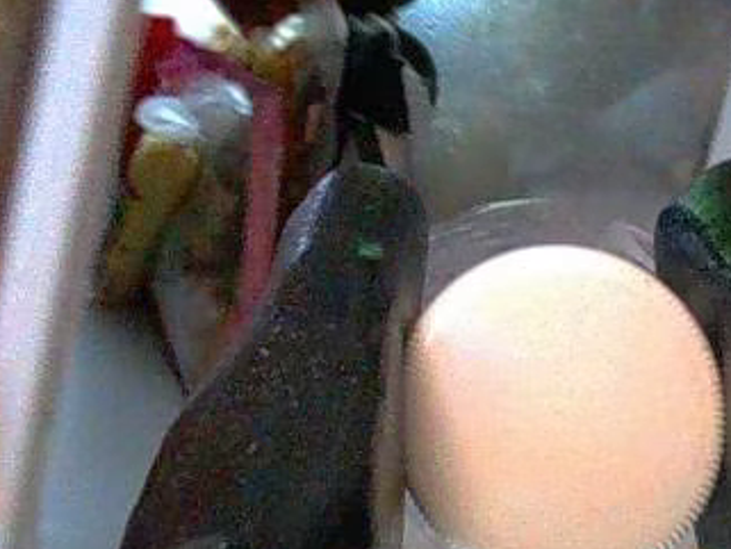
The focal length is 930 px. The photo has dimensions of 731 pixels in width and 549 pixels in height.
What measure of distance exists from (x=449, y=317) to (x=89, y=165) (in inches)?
3.62

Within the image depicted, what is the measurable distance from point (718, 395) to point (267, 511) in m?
0.038

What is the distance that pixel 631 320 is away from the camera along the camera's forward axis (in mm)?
76

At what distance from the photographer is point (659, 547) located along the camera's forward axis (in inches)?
2.98

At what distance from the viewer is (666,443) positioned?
75mm

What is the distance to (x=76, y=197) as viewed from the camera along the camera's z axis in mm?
153

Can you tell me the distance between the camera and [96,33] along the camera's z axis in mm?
145

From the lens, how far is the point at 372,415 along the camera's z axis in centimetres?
6.7

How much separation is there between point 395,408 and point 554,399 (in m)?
0.014

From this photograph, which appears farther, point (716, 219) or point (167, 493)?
point (716, 219)

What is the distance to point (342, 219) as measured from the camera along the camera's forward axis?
0.087 metres

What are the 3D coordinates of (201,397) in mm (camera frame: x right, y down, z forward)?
(-12, 9, 70)

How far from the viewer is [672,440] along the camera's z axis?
0.246 ft

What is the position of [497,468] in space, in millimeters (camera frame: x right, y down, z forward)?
(11, 16, 77)

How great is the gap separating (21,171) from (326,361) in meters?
0.097

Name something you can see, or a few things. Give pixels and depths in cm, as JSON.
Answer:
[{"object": "white lid", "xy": [563, 420], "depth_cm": 7.6}]
